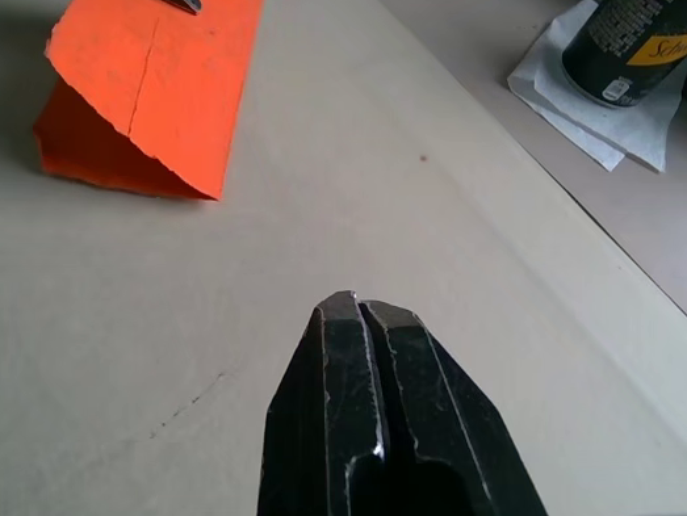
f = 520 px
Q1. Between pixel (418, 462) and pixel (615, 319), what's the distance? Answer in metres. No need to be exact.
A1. around 0.20 m

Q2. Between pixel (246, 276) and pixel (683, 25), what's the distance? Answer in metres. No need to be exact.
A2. around 0.25 m

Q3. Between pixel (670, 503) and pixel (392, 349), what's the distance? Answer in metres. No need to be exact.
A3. around 0.18 m

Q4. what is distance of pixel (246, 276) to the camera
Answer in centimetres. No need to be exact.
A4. around 19 cm

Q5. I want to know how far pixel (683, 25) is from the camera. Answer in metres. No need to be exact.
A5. around 0.26 m

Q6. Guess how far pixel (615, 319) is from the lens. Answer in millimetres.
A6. around 225 mm

